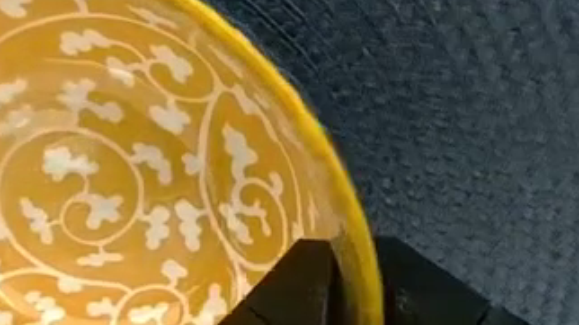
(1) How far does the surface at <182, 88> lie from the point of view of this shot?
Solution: 12.5 cm
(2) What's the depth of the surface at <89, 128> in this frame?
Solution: 13.2 cm
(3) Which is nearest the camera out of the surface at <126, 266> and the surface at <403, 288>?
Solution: the surface at <403, 288>
